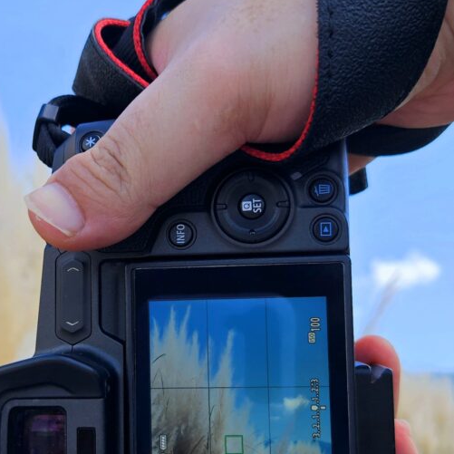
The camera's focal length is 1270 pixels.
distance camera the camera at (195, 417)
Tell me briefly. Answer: 29.3 centimetres, roughly.
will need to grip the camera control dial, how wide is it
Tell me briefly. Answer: 1.8 centimetres
